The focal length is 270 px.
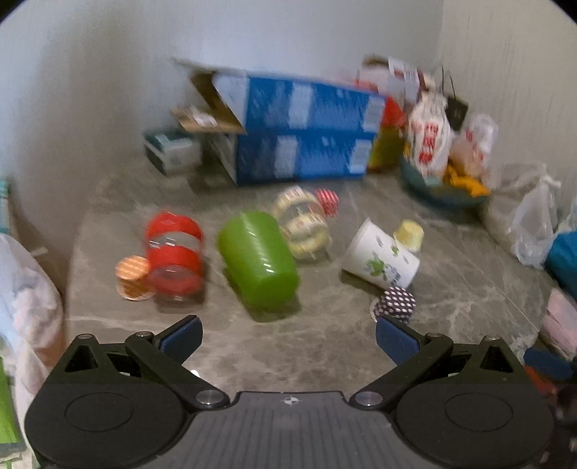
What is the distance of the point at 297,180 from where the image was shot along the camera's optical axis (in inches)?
20.57

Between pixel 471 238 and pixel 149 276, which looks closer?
pixel 149 276

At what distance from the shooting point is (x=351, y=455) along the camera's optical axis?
41 mm

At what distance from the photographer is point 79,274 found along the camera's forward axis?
0.872 ft

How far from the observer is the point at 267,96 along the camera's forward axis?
375mm

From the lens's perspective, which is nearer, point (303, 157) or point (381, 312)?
point (381, 312)

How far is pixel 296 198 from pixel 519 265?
499mm

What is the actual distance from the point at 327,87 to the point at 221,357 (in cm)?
45.3

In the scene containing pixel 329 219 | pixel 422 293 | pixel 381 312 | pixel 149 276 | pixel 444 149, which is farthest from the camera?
pixel 444 149

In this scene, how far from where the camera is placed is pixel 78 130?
426mm

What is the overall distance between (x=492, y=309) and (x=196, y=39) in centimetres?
78.3

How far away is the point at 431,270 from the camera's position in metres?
0.364

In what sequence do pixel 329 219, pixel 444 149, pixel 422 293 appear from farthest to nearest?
pixel 444 149 → pixel 329 219 → pixel 422 293

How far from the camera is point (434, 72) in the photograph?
0.729 meters

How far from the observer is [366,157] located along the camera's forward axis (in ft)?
1.846

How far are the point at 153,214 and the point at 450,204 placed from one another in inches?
22.83

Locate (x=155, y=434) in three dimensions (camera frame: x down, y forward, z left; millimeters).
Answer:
(37, 42, 28)

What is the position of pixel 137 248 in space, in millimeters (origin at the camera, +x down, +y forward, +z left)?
(-11, 318, 201)

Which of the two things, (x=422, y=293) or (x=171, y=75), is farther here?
(x=171, y=75)

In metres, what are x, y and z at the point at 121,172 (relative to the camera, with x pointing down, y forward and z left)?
(-0.187, 0.487, 0.368)

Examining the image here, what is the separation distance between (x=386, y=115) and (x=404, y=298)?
18.68 inches

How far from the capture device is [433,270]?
36.4 centimetres

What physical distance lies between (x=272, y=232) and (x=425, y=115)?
1.520 ft
